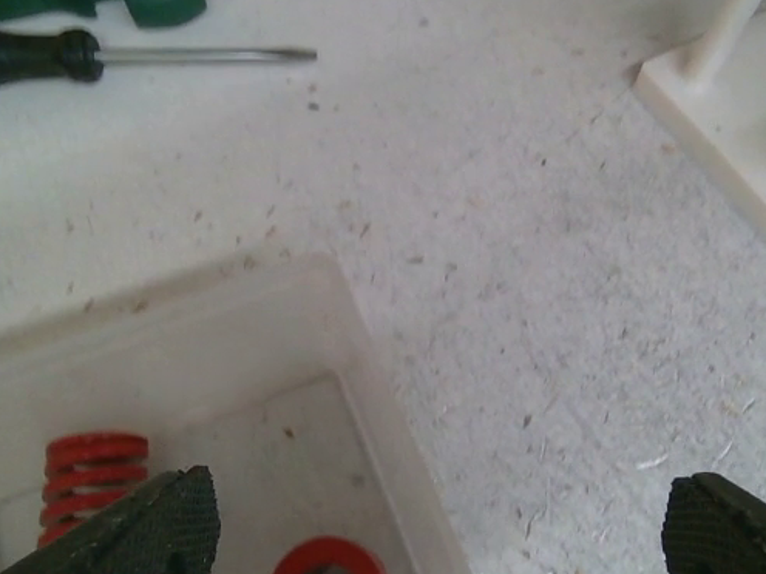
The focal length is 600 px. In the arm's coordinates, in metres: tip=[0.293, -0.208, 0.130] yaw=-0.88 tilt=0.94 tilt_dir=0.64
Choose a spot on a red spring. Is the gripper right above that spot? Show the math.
Red spring: at (91, 466)
Spot straight below the gripper: (431, 563)
Gap right in the picture ≈ -0.105 m
Gap up in the picture ≈ 0.025 m
Picture right, in the arm's axes = (cos(yaw), sin(yaw)) = (cos(-0.88), sin(-0.88)) = (0.637, -0.771)
Picture up, in the arm's axes = (-sin(yaw), cos(yaw)) = (0.771, 0.637)
Move = gap right × picture right + gap up × picture up = -0.105 × (0.637, -0.771) + 0.025 × (0.771, 0.637) = (-0.048, 0.097) m
Target = tip + move = (0.293, -0.208) + (-0.048, 0.097) = (0.245, -0.111) m
Length of the move = √((-0.048)² + 0.097²) = 0.108 m
Lined up (within 0.02 m)? 0.108 ≥ 0.02, so no
